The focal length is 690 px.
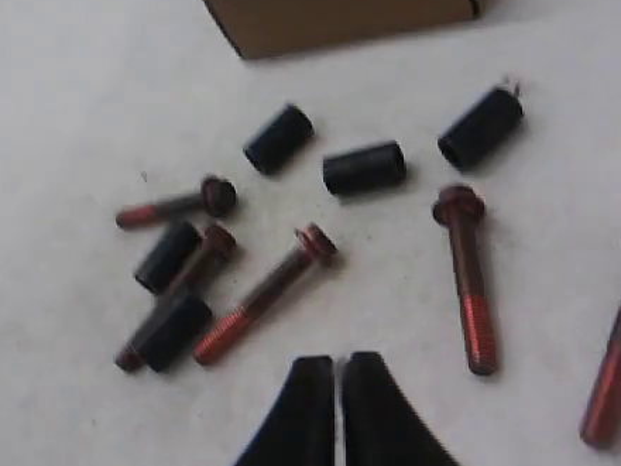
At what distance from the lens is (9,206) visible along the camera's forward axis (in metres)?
0.427

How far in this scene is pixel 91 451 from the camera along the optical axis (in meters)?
0.283

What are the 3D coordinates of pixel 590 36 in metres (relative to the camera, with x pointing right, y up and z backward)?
(0.121, 0.085, -0.297)

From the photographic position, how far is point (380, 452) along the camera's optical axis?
90mm

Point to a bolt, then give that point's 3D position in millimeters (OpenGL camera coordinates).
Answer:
(264, 294), at (-18, -25, -279)

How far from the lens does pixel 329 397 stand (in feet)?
0.355

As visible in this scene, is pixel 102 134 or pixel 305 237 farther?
pixel 102 134

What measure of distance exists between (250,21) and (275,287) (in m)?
0.170

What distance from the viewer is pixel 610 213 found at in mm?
242

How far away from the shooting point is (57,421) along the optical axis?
0.301m

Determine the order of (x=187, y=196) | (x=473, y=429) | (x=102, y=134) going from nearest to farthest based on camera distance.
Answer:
(x=473, y=429)
(x=187, y=196)
(x=102, y=134)

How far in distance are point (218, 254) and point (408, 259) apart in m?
0.088

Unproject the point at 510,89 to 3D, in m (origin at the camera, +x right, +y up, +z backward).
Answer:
(0.087, 0.062, -0.300)

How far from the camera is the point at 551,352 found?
0.728 feet

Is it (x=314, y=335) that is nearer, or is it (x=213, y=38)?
(x=314, y=335)

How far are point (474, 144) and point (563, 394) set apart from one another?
106 mm

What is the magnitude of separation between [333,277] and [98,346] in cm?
11.6

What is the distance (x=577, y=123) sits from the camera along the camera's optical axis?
0.892 feet
